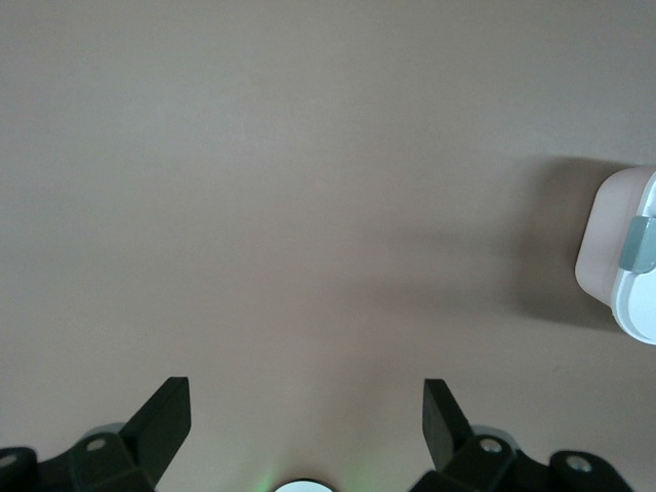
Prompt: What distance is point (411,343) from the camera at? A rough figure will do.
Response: 0.65 m

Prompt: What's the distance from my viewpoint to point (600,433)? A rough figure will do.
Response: 0.67 m

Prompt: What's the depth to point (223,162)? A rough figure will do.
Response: 0.61 m

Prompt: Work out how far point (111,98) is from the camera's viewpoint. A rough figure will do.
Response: 0.59 m

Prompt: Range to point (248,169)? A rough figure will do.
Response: 0.61 m

